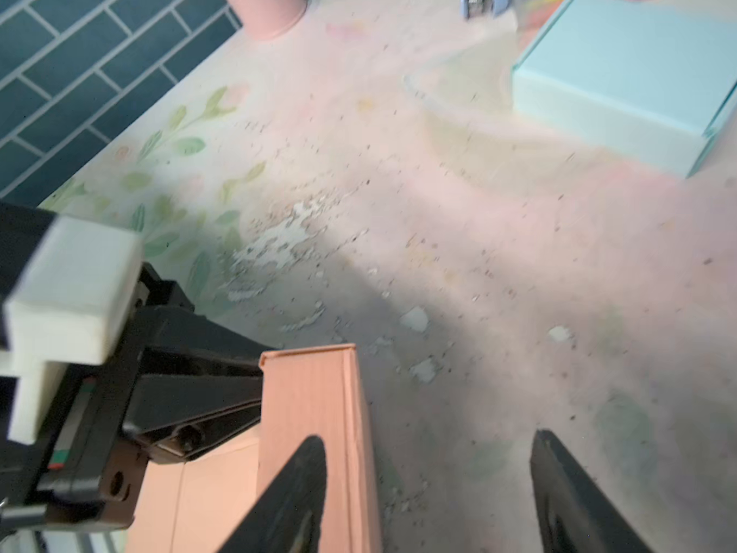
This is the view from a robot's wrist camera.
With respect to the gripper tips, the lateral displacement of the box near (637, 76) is 16.1 centimeters right.
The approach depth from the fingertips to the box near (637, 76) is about 22.9 centimeters.
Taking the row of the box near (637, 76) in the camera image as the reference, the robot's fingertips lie below it.
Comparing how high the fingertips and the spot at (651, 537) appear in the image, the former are higher.
